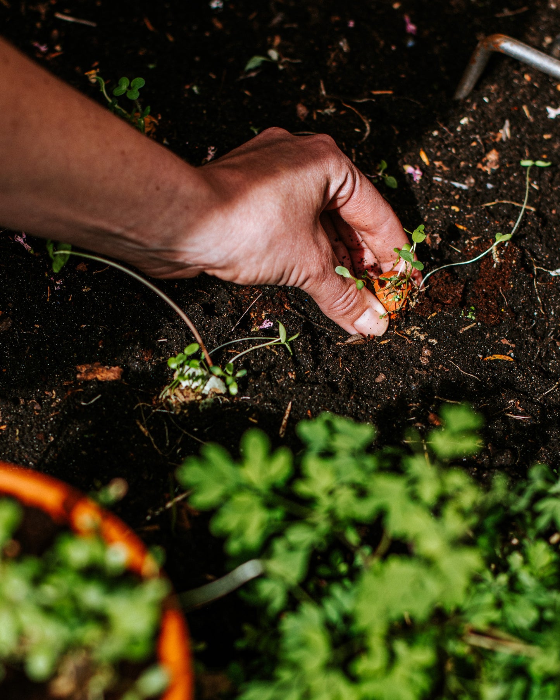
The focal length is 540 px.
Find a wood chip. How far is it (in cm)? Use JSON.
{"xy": [98, 372], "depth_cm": 30.4}
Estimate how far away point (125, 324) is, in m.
0.32
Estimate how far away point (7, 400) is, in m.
0.30
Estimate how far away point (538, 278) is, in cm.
34.8
